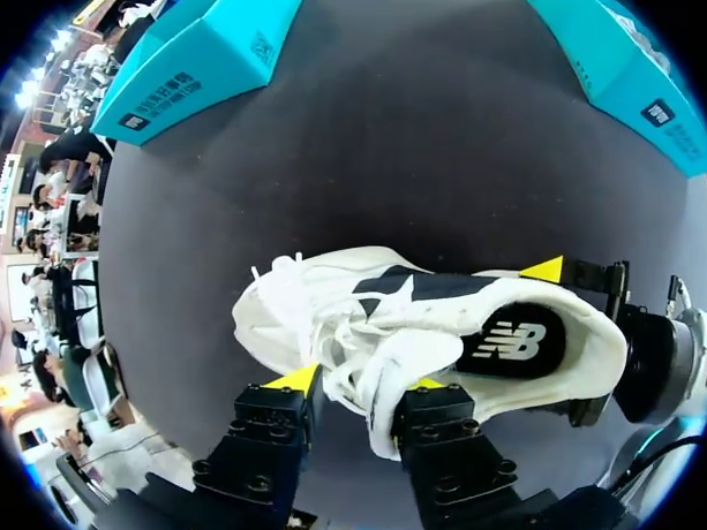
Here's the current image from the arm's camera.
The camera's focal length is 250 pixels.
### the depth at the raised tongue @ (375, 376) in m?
~0.10 m

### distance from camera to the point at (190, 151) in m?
~0.27 m

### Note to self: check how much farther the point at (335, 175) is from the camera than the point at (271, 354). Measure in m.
~0.06 m

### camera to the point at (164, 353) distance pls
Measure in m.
~0.29 m

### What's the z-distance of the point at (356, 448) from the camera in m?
~0.22 m

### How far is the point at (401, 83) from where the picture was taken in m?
~0.20 m

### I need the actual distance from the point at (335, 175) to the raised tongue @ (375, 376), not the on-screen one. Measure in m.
~0.18 m

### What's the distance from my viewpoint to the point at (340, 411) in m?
~0.22 m

